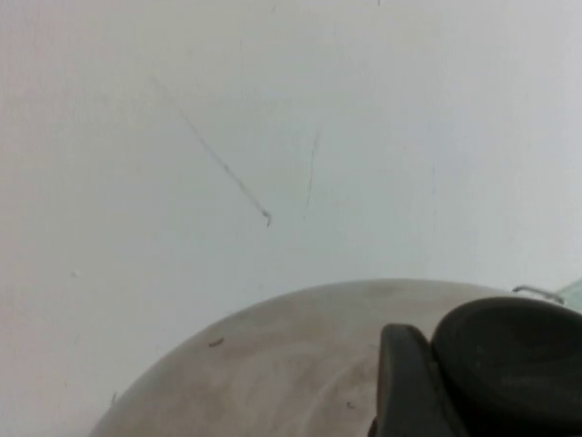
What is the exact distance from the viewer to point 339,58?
396 millimetres

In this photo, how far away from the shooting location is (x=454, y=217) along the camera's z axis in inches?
22.26

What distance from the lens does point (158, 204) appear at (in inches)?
13.58

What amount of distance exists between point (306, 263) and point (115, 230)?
15.7 cm

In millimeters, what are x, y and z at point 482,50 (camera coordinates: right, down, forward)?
(161, -141, 502)

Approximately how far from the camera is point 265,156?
1.256 feet

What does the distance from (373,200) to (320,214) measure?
2.34 inches

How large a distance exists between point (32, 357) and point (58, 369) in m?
0.02

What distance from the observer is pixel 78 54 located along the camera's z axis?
29.1 centimetres

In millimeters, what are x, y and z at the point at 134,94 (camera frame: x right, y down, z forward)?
(-84, -67, 315)

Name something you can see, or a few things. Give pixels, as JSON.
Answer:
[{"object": "black knob", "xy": [518, 355]}]

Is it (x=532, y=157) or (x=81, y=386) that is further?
(x=532, y=157)

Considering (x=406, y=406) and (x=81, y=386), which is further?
(x=81, y=386)

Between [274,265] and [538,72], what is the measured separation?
347mm

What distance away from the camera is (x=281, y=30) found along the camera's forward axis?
1.173 feet

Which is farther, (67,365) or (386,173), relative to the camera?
(386,173)

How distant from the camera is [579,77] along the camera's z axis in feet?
2.12

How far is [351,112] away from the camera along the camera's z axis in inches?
16.55
